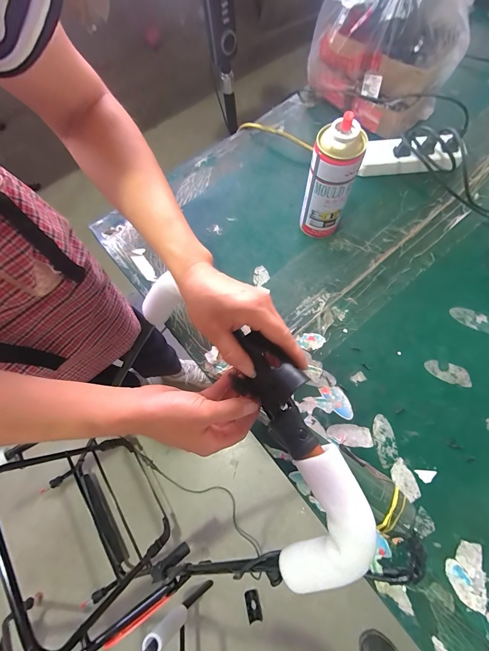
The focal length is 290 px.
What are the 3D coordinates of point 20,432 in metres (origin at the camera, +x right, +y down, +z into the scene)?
(-0.184, 0.088, 0.238)

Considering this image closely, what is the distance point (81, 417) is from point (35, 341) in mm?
389

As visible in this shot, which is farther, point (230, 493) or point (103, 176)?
point (230, 493)

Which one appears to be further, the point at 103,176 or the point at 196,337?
the point at 196,337

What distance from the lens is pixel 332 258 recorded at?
48.5cm

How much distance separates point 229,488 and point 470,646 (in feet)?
2.574

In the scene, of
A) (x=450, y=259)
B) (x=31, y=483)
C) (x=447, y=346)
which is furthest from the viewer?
(x=31, y=483)

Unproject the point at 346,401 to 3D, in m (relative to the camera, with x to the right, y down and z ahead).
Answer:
(0.144, 0.107, 0.409)

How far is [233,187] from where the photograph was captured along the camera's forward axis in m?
0.539

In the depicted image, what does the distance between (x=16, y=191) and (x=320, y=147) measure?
1.446 feet

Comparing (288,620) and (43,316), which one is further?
(288,620)

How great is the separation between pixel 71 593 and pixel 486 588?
1.210m

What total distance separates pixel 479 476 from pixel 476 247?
348mm

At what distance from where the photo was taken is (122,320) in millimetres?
664

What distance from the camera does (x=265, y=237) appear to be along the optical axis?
1.638 ft

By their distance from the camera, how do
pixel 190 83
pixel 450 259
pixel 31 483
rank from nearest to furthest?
pixel 450 259 < pixel 31 483 < pixel 190 83

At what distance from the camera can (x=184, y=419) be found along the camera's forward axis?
26.4 cm

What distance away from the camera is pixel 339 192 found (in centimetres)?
39.9

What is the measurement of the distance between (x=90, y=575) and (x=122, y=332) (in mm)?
875

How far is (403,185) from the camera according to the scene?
0.538 metres

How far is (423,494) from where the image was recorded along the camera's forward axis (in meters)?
0.363

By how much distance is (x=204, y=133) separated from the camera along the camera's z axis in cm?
182.3

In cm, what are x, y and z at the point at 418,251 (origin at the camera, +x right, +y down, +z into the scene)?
(28.8, -12.2, 47.9)
